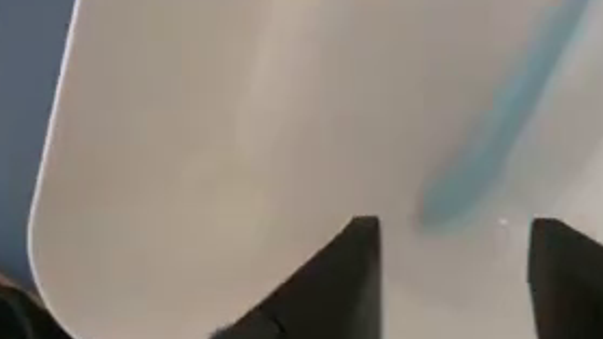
Q1. Tell me how far into the scene the teal-handled spoon located at x=530, y=100 sits, measured from the camera. A rough figure will do.
A1. 8 in

Q2. Tell me how far into the scene point x=150, y=193 sits, measured from the camera. A rough figure will do.
A2. 8 in

Q3. Tell me how far into the scene point x=547, y=165 sits, measured from the camera. A rough figure will do.
A3. 8 in

Q4. Tell me how far into the scene point x=150, y=240 sits, measured from the camera. A rough figure will do.
A4. 8 in

